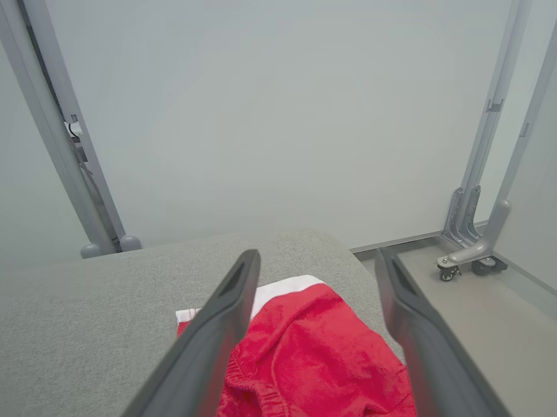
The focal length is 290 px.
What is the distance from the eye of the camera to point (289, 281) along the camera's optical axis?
0.279 m

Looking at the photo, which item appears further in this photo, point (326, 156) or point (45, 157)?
point (326, 156)

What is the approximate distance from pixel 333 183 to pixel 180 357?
2.324 ft

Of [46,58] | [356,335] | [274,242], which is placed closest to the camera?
[356,335]

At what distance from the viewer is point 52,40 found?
20.09 inches

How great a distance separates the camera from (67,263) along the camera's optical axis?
1.253 feet

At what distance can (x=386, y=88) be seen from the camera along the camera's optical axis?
2.191ft

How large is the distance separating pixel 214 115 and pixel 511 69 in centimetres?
77.3

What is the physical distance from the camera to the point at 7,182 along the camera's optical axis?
0.571m

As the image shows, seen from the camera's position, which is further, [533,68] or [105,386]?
[533,68]

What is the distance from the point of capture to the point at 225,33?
0.556 m

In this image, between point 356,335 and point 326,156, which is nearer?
point 356,335

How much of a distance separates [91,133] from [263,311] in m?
0.532

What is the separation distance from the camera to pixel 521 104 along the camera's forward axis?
71.0cm

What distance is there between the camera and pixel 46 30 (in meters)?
0.504

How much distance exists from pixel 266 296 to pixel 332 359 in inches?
3.38

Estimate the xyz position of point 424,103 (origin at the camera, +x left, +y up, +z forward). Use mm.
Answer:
(-368, 268, 705)

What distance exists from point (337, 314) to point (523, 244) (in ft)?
2.461

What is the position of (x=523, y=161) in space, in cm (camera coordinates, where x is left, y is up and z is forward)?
(-62.4, 12.3, 66.4)

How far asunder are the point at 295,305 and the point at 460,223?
0.907 meters

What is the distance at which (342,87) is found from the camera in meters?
0.644

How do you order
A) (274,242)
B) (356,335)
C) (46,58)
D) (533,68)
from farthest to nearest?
(533,68) > (46,58) > (274,242) > (356,335)

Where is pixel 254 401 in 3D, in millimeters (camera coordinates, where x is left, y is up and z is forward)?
(15, -117, 167)
